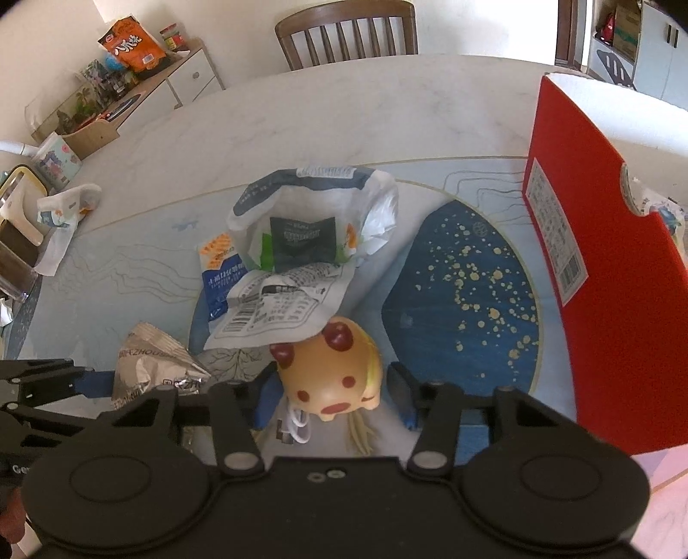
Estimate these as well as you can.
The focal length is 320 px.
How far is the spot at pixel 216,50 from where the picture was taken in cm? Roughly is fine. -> 87 cm
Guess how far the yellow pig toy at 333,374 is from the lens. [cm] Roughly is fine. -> 12 cm
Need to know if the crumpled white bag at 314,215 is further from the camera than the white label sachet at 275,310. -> yes
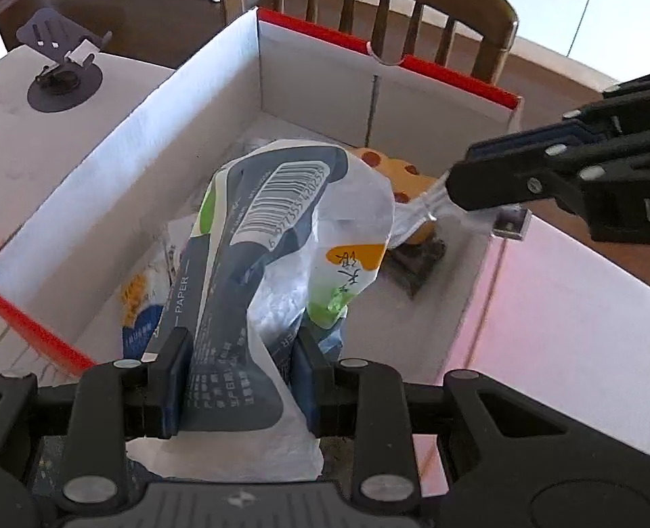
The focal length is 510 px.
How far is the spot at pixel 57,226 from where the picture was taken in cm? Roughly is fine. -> 25 cm
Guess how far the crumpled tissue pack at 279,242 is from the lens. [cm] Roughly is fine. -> 13 cm
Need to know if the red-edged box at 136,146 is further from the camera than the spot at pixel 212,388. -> yes
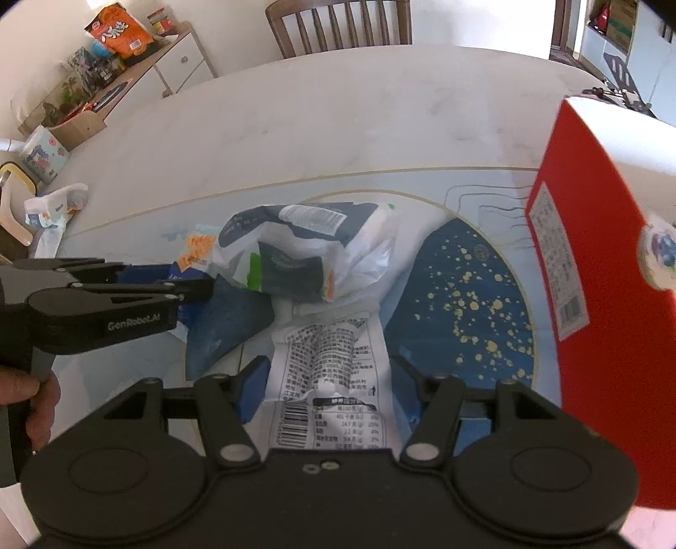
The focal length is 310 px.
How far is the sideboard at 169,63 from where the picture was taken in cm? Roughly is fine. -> 69 cm
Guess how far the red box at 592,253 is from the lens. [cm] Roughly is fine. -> 12 cm
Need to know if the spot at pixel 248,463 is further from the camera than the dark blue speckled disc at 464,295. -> no
